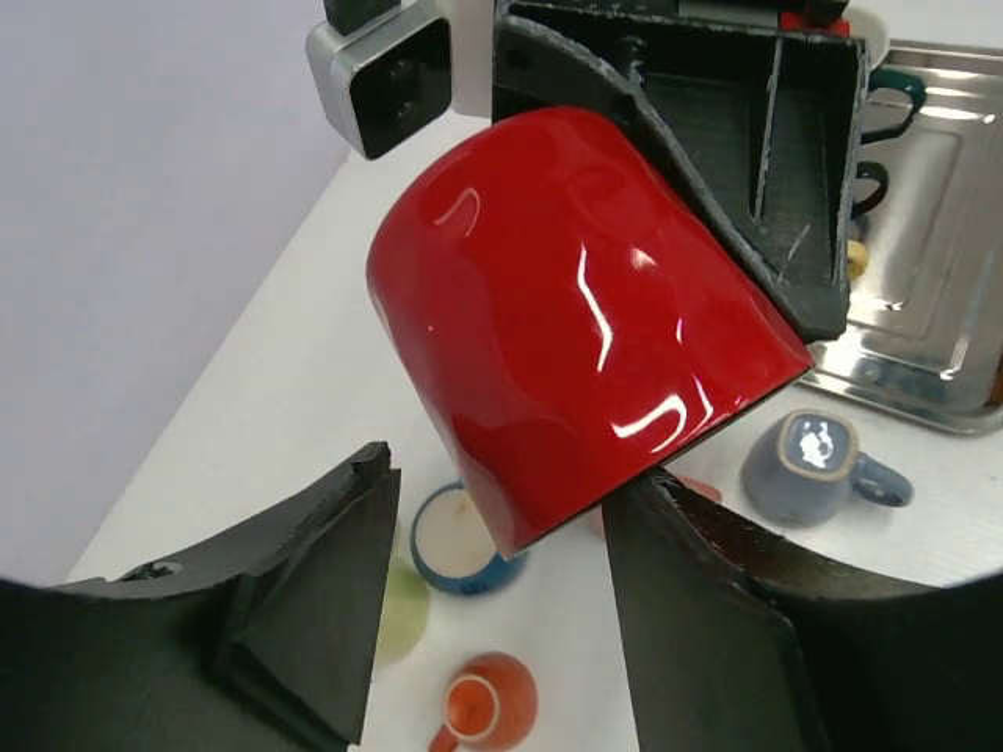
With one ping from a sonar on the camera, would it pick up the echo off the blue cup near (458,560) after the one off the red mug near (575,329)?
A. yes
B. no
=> A
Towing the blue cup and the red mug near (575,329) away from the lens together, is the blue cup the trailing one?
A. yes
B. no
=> B
